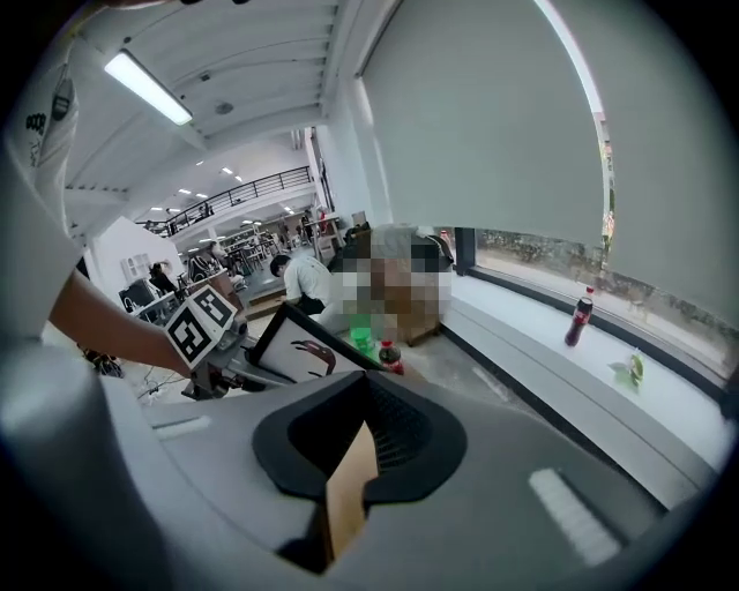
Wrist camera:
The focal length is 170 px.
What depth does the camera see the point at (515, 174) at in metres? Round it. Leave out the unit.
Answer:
0.56
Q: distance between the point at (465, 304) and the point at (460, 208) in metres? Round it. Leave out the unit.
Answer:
0.59
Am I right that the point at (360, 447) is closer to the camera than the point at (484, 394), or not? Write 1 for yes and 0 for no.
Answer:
1
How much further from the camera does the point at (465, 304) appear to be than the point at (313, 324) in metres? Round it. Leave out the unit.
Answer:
0.68
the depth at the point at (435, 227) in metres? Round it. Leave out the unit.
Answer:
1.26
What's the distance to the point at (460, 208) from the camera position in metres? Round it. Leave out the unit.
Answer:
0.96
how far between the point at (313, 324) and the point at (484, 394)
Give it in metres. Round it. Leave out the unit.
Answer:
1.01
